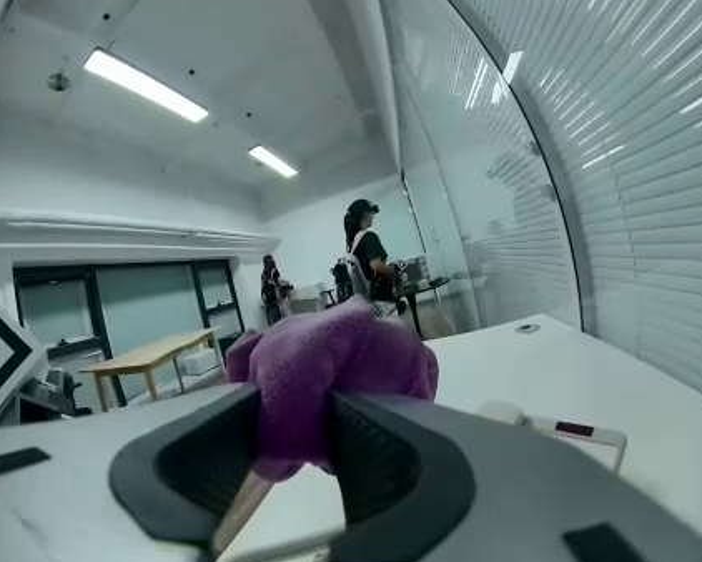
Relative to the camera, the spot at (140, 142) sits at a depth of 7 feet.
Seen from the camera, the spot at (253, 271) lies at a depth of 15 feet.
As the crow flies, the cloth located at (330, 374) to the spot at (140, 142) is 13 feet.
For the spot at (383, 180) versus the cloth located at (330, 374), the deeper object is the spot at (383, 180).
